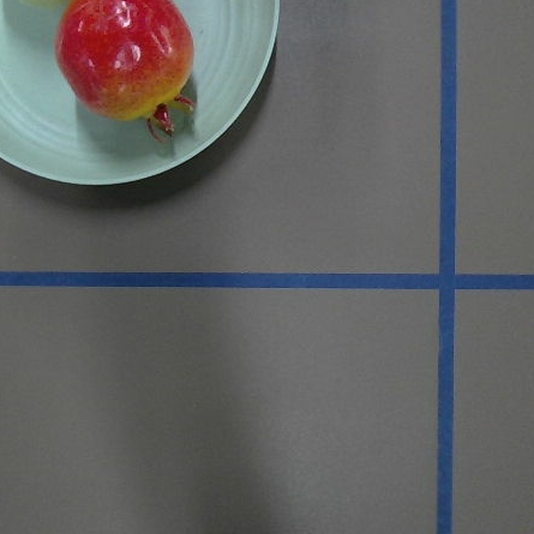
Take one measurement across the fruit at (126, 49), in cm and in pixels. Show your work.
Real span ~ 7.6 cm
Edge pixels: (61, 21), (189, 76)
Apparent span = sqrt((189 - 61)**2 + (76 - 21)**2) = 139 px
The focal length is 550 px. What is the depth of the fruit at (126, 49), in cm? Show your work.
Distance from the camera = focal length * real span / apparent span = 550 * 7.6 / 139 = 30.1 cm
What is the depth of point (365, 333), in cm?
36.9
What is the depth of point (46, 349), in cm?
38.0
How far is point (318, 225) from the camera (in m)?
0.368
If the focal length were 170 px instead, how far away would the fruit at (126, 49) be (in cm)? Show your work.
Distance from the camera = focal length * real span / apparent span = 170 * 7.6 / 139 = 9.3 cm
